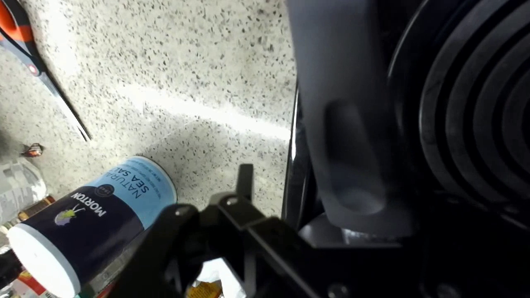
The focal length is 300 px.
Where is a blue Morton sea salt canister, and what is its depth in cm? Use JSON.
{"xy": [71, 239], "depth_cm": 26.8}
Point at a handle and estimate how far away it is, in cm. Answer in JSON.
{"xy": [15, 26], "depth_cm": 34.1}
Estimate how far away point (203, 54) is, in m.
0.263
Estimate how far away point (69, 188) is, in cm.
47.9
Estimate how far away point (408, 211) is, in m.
0.117
